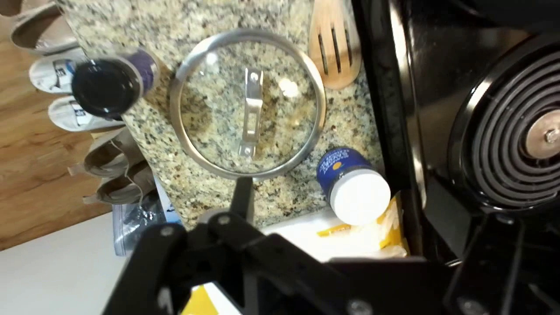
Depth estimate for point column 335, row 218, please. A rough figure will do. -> 39 cm
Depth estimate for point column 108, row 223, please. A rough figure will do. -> 119 cm
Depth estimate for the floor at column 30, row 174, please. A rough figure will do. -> 122 cm
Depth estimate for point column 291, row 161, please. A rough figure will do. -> 40 cm
